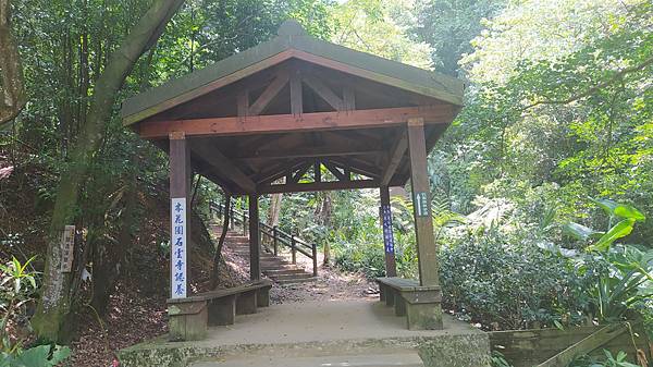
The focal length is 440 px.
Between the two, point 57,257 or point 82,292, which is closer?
point 57,257

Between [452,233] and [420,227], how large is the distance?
616 centimetres

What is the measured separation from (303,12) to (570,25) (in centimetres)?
933

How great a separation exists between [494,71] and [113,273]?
516 inches

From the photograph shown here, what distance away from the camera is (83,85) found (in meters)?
6.17

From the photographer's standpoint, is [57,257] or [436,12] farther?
[436,12]

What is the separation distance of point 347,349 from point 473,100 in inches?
272

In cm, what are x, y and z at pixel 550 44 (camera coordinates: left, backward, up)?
(-712, -1408, 444)

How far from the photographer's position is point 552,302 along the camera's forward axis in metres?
6.41

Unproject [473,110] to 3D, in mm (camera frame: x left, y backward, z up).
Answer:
(-2843, -8523, 1406)

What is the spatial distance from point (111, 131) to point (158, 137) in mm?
1342

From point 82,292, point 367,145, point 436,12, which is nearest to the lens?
point 82,292

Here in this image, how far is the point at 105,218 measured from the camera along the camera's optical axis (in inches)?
268

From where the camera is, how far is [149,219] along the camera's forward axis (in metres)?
9.84

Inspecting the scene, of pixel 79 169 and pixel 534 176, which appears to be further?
pixel 534 176

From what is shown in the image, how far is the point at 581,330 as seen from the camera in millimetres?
5578

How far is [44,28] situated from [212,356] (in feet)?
16.0

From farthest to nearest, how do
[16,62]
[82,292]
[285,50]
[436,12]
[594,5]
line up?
1. [436,12]
2. [594,5]
3. [82,292]
4. [285,50]
5. [16,62]

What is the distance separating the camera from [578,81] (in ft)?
23.9

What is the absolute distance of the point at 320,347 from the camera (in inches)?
175

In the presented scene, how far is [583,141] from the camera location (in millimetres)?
11320

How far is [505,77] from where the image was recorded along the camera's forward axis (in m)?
14.0

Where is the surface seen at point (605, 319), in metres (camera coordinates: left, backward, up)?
(-3.62, -5.73, -1.76)
